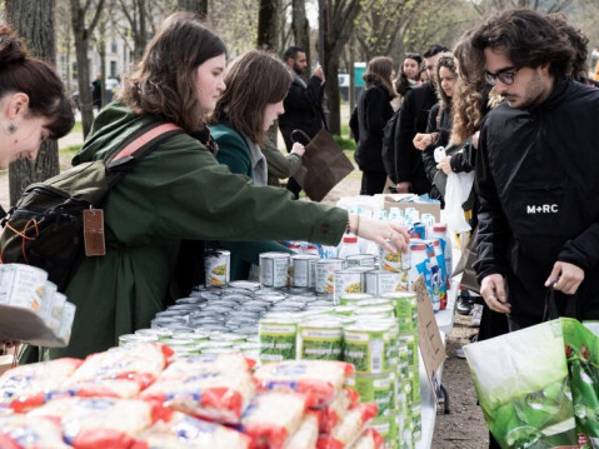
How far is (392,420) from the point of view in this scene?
2593 mm

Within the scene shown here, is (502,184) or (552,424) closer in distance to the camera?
(552,424)

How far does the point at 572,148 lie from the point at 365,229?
33.6 inches

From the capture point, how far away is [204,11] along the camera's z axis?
34.8 feet

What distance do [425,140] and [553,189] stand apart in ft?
14.8

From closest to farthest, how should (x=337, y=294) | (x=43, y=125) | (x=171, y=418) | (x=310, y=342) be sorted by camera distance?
(x=171, y=418)
(x=310, y=342)
(x=43, y=125)
(x=337, y=294)

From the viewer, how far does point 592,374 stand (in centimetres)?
339

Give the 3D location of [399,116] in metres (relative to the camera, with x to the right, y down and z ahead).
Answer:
(0.99, -1.07, 9.50)

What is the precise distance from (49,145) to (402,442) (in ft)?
16.3

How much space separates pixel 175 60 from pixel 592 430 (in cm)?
203

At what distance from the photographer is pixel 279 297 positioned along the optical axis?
3.80m

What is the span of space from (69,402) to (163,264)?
166 centimetres

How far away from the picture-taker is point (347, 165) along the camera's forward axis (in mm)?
8043

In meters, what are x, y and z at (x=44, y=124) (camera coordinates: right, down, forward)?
(-0.84, -0.33, 3.17)

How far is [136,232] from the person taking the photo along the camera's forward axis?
3.46 meters

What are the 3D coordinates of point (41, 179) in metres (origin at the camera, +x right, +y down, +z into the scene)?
(-1.92, -0.34, 7.17)

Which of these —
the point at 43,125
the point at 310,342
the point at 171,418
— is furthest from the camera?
the point at 43,125

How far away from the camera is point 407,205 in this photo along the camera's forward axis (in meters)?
6.05

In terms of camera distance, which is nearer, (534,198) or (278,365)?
(278,365)

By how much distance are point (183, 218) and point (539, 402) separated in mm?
1401

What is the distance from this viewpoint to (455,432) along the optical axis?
18.8 ft

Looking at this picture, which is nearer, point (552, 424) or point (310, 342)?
point (310, 342)

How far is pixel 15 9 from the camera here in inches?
264
